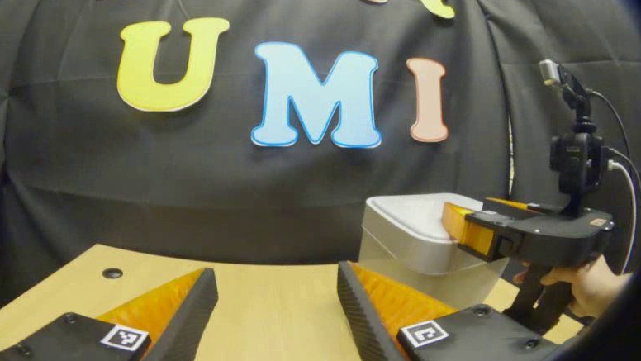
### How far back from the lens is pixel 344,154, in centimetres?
73.2

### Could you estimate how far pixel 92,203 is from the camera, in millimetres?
571

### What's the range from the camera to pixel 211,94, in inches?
24.2

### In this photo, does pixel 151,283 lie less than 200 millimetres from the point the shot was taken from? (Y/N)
N

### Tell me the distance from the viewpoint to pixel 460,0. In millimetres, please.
774

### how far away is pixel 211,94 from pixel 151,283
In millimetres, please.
592

